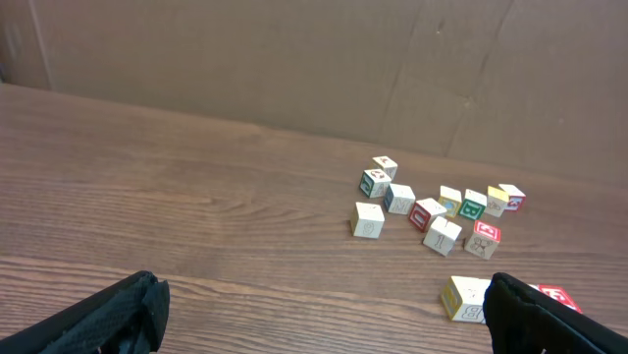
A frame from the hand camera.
From the red-faced cube at pixel [428, 209], in which camera directions and by how much does the animal cube at pixel [367, 217] lie? Left/right, up/down, forward/back please. [centimetres] Use signs: + is right and down and forward.
=> [-8.2, 0.5, -3.6]
With the gripper fingers opening to 6.4 cm, is the animal cube at pixel [367, 217] narrow enough to fit between them?
=> Yes.
